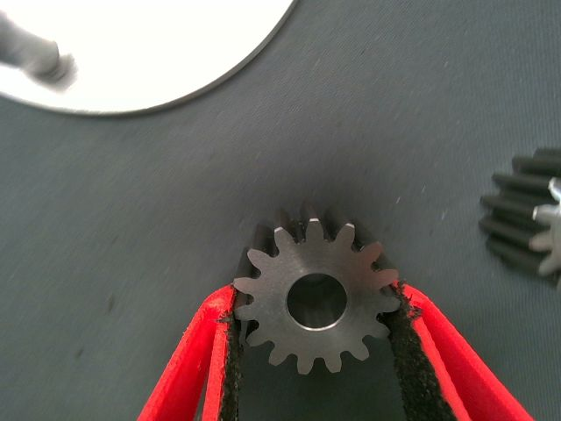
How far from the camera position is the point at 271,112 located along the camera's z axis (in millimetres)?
106

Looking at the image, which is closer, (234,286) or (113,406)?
(234,286)

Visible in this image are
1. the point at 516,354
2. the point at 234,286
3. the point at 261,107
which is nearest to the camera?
the point at 234,286

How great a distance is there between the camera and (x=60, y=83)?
0.097 meters

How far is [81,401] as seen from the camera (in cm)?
12.5

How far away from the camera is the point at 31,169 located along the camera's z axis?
10.8cm

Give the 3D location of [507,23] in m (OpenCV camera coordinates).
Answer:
(0.070, -0.060, 0.104)

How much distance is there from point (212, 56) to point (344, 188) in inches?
2.23

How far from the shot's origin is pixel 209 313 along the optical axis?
0.078 metres

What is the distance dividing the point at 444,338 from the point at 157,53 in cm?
10.5

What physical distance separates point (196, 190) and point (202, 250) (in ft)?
0.067

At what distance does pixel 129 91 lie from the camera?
0.321ft

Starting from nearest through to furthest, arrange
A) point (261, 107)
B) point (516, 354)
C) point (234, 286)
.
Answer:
1. point (234, 286)
2. point (261, 107)
3. point (516, 354)

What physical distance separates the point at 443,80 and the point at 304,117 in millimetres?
46

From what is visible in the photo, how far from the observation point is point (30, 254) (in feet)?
0.373

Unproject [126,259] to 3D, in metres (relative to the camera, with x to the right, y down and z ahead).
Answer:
(-0.053, 0.014, 0.115)

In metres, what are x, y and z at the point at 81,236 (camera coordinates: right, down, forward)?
(-0.068, 0.007, 0.113)

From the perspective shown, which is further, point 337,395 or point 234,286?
point 337,395

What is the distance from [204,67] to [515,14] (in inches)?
3.83

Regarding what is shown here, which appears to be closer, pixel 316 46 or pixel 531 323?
pixel 316 46

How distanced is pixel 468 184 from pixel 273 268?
2.97 inches

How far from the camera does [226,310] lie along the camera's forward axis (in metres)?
0.081

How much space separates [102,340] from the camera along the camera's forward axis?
120mm
